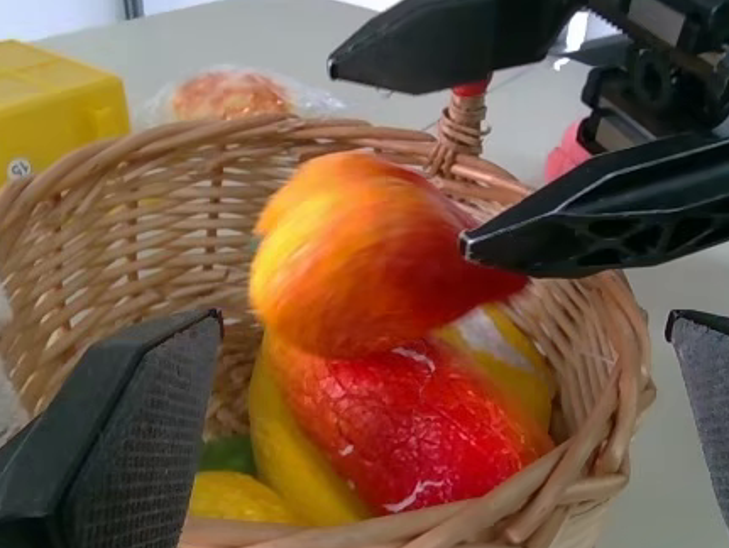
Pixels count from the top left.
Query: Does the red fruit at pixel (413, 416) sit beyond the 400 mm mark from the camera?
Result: No.
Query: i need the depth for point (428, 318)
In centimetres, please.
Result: 17 cm.
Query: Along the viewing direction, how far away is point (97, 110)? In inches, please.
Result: 15 in.
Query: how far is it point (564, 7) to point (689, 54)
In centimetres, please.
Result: 4 cm.
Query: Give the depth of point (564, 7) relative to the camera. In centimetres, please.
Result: 18 cm.
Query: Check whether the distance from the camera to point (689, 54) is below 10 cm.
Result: No.
